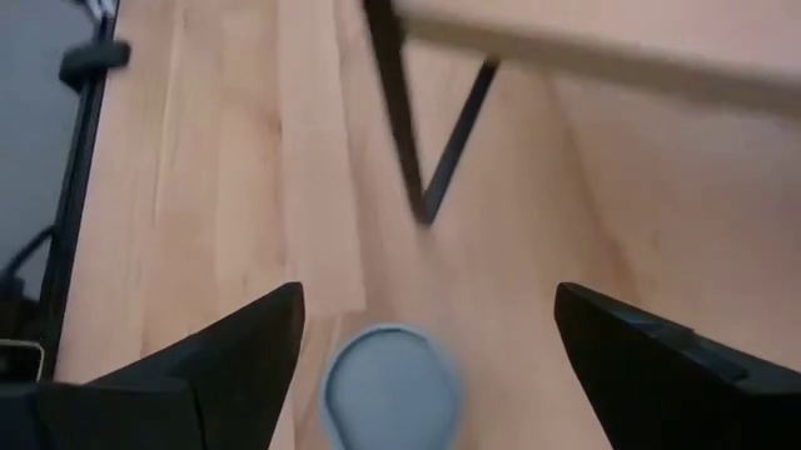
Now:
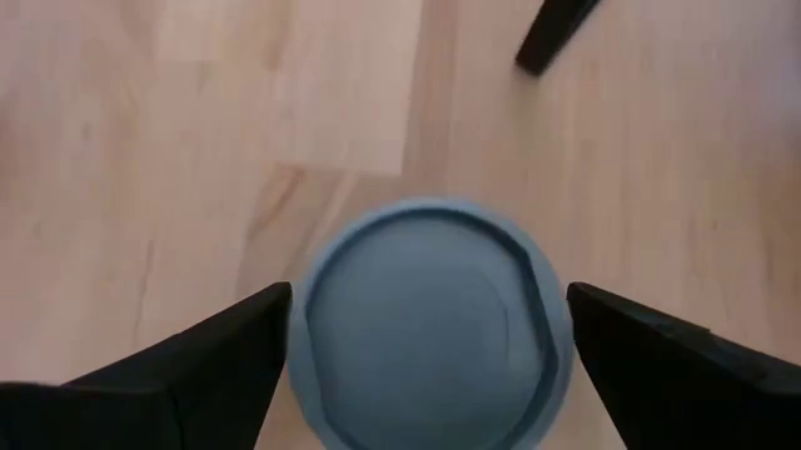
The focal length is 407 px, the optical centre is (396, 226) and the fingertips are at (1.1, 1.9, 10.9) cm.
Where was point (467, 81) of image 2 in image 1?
[392, 242]
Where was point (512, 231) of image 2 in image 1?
[433, 343]
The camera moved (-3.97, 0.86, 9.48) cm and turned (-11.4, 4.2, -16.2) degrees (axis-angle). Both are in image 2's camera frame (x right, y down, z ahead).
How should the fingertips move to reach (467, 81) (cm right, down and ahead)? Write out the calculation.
Match in image 1: (392, 242)
Lens distortion: small
Corrected for the turn = (392, 242) rotated by (11.4, -4.2, 16.2) degrees = (369, 155)
Shift in x = 369 - 467 = -98 px
Pixels from centre = 369 - 396 = -27 px
Depth = (focal length · move right - pixels from centre · move ahead) / shift = (407 · (-3.97) - (-27) · 9.48) / (-98) = (-1615.79 - (-255.96)) / (-98) = -1359.83 / (-98) = 13.9 cm
Right of the camera = (x - centre x) · depth / focal length = (467 - 396) · 13.9 / 407 = 2.4 cm
Down from the camera = (y - centre y) · depth / focal length = (81 - 226) · 13.9 / 407 = -5.0 cm
Offset = (right, down, depth) - fingertips = (2.4, -5.0, 13.9) - (1.1, 1.9, 10.9) = (1.3, -6.9, 3.0) cm
If I closed now, would that point be between the fingertips? no
